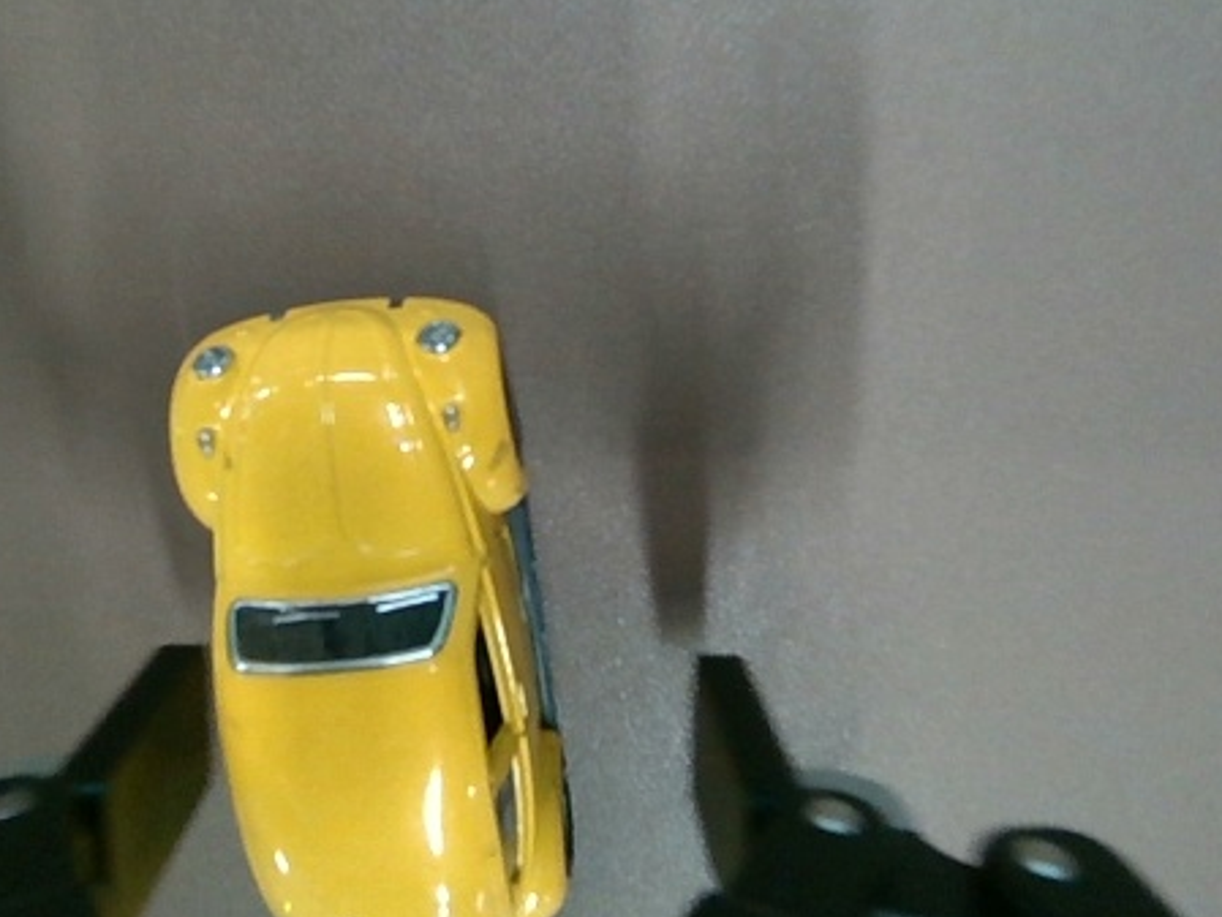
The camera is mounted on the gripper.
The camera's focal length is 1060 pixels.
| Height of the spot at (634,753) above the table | 0 centimetres |
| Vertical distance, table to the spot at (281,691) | 3 centimetres |
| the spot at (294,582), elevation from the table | 3 centimetres |
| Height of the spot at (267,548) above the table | 3 centimetres |
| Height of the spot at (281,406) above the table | 2 centimetres |
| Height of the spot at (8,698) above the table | 0 centimetres |
